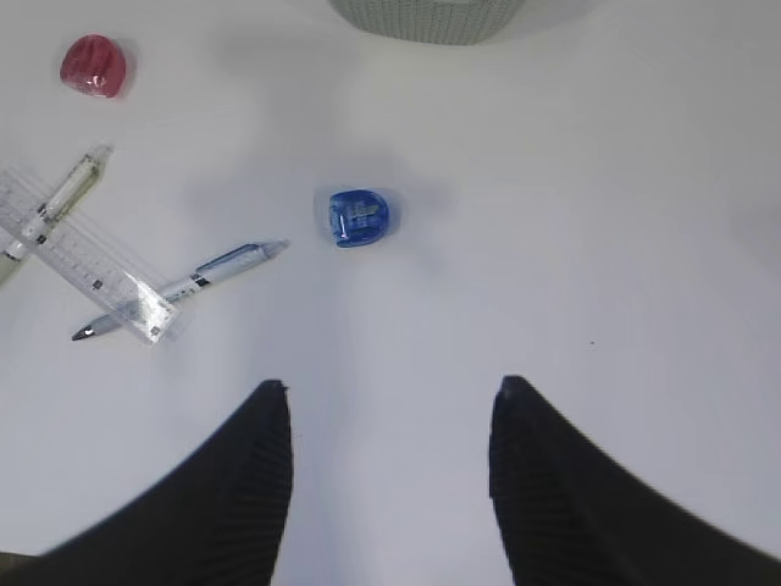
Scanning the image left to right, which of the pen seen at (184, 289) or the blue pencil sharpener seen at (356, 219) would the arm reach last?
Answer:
the blue pencil sharpener
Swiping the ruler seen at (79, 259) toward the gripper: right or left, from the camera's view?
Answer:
right
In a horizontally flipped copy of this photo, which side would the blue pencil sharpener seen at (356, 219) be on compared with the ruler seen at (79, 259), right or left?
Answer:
left
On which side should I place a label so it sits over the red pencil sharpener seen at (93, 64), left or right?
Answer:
left
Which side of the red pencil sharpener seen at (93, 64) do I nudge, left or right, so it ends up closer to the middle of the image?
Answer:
left
